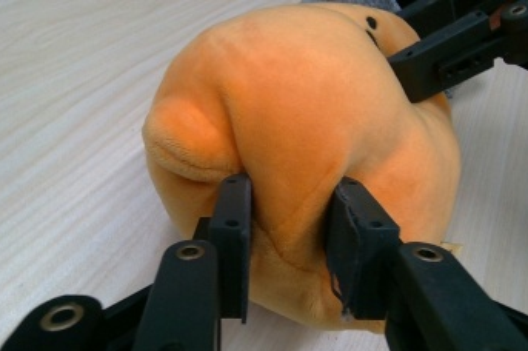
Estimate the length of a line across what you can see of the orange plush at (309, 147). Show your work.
Physical size: about 10.0 cm
Endpoints: (177, 57), (441, 238)
Size in pixels = sqrt((441 - 177)^2 + (238 - 57)^2) = 320 px
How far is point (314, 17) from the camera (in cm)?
9.1
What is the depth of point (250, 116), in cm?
8.7
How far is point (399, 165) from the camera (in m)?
0.098
